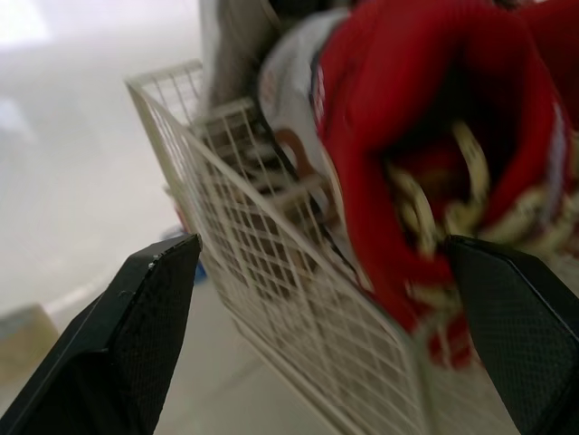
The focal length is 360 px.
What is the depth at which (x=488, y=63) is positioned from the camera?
0.083 m

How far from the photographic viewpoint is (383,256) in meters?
0.093

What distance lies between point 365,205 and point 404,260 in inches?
0.68

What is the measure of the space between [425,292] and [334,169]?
0.040 m

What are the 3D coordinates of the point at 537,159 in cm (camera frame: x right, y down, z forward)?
(6.1, -1.5, 8.8)

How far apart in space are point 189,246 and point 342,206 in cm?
4.2

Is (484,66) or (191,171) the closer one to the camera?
(484,66)

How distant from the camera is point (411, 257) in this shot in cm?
9.2

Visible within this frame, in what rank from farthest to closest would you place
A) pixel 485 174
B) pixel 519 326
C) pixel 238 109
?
pixel 238 109 > pixel 485 174 > pixel 519 326

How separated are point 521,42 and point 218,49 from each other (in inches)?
6.14

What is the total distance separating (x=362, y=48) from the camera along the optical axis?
92mm

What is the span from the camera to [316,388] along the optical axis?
0.828 feet

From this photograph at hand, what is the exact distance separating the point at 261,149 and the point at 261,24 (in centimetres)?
6.8

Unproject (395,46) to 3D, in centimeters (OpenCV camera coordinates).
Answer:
(2.3, -3.8, 7.9)

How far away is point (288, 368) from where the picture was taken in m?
0.266

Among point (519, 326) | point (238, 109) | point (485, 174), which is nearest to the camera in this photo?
point (519, 326)

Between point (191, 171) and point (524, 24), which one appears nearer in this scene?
point (524, 24)

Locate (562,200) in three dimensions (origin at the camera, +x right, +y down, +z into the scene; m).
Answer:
(0.070, -0.005, 0.092)

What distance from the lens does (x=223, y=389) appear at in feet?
0.920

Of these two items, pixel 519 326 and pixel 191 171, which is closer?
pixel 519 326

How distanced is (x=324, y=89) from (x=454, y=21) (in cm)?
4.1

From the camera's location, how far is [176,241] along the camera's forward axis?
89 mm

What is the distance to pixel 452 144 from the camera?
0.321 feet
